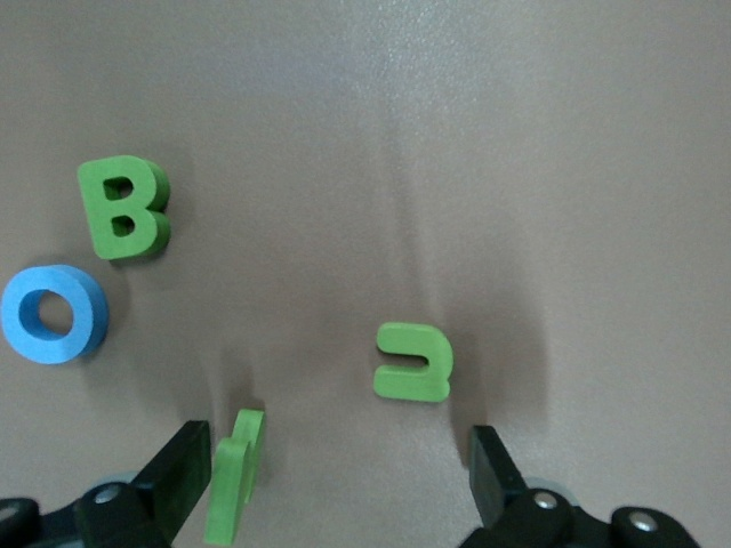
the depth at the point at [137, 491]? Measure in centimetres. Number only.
11.2
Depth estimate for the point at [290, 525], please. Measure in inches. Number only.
6.1
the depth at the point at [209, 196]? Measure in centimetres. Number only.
14.4
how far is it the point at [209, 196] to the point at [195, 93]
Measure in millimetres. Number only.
33
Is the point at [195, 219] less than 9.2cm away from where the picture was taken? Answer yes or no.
No
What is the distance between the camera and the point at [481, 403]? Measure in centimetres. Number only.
14.6
